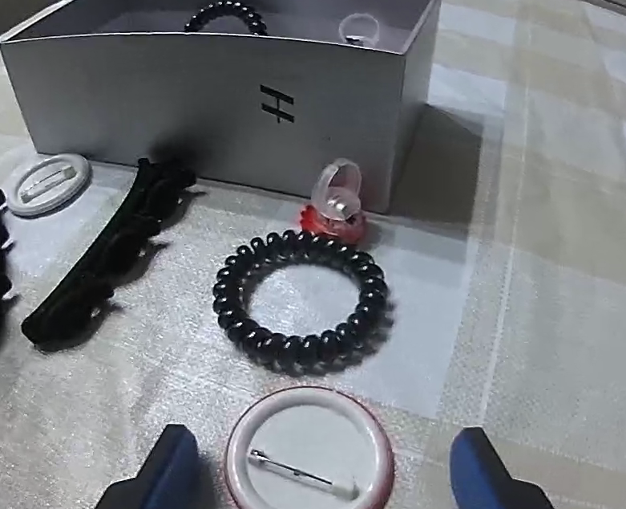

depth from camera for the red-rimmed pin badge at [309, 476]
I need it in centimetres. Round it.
11 cm
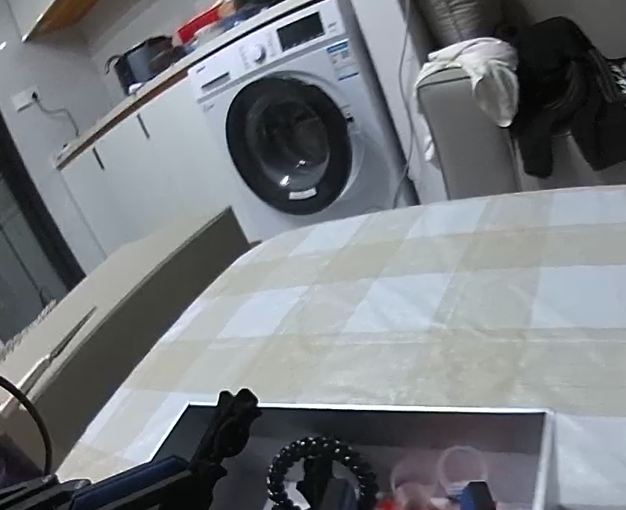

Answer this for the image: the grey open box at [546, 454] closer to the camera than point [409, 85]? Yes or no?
yes
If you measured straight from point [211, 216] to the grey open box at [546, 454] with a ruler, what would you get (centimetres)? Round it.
64 cm
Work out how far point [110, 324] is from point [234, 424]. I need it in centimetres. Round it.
40 cm
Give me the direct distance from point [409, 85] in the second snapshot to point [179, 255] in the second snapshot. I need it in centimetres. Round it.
90 cm
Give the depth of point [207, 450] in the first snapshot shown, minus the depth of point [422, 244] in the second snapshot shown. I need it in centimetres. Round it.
-31 cm
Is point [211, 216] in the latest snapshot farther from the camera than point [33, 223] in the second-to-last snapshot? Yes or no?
yes
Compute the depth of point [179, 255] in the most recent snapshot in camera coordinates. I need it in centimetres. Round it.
62 cm
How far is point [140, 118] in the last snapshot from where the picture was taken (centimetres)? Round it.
179 cm
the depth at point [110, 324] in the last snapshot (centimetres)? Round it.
52 cm
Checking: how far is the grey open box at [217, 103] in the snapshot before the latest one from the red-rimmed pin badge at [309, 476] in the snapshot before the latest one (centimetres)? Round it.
13 cm
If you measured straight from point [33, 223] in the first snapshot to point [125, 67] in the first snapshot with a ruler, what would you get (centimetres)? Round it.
8 cm
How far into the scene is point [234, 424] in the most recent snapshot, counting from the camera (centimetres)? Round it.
18 cm
